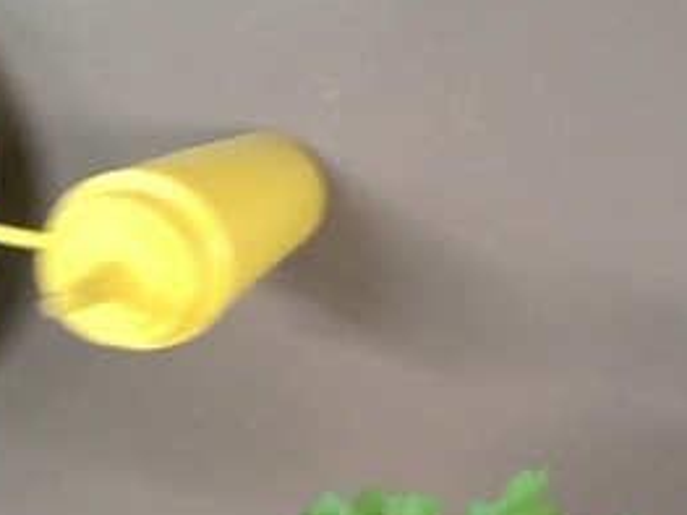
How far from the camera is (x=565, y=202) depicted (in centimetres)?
38.4

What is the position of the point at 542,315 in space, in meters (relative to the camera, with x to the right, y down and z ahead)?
(0.078, 0.023, 0.394)

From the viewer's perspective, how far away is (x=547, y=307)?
0.39m

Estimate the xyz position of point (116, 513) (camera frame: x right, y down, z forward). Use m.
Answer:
(-0.098, 0.112, 0.445)

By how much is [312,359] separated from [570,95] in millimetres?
146

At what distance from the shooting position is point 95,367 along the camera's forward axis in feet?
1.42

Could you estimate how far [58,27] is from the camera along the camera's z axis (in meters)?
0.41

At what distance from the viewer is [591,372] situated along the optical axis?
0.39 m

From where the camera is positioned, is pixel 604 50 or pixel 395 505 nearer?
pixel 395 505

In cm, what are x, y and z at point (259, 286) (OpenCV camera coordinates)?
(-3.3, 1.2, 41.4)

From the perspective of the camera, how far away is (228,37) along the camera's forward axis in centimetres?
39.8

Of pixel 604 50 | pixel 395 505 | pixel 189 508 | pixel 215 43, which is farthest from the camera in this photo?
pixel 189 508

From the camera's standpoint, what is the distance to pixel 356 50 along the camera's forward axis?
1.278ft

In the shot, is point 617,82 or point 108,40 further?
point 108,40

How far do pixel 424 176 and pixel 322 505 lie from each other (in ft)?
0.74

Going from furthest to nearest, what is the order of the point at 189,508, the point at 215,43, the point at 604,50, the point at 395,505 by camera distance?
the point at 189,508, the point at 215,43, the point at 604,50, the point at 395,505

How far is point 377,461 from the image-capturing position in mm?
418

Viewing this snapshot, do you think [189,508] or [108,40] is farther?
[189,508]

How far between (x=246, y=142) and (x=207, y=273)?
10.4 centimetres

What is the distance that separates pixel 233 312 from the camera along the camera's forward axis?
1.373 ft

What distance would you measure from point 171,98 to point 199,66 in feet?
0.06

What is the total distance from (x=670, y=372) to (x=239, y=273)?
0.617ft

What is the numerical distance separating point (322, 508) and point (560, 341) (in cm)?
22.8
